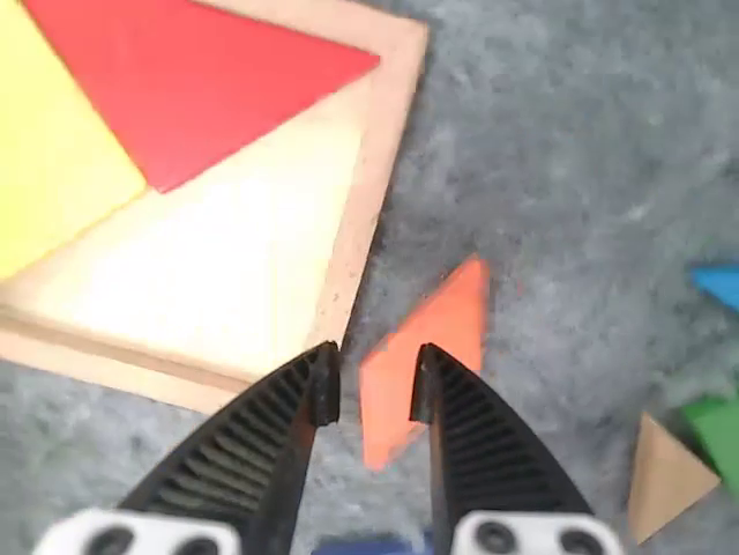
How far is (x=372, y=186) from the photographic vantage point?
143 mm

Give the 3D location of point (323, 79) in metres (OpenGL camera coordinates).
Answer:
(-0.010, 0.051, -0.138)

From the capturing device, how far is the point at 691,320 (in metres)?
0.16

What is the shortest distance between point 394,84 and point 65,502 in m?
0.18

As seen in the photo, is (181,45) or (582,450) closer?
(181,45)

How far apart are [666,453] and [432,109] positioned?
12.9 cm

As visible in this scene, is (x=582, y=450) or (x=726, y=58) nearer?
(x=726, y=58)

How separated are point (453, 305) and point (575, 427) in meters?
0.06

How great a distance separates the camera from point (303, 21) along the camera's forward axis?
13.3 cm

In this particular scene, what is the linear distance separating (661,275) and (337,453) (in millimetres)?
117

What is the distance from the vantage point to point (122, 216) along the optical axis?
0.515 feet

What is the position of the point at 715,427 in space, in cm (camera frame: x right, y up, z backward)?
(10.8, -4.8, -16.1)

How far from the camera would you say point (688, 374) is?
164 mm

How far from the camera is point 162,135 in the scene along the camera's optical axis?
0.472 ft

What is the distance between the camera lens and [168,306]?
0.540 ft

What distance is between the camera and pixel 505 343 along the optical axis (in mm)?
165

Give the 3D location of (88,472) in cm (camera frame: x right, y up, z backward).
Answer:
(-9.8, -7.1, -18.7)

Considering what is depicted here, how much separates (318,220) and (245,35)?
5.2 cm

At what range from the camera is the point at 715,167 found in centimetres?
14.4

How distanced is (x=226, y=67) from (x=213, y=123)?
0.01m
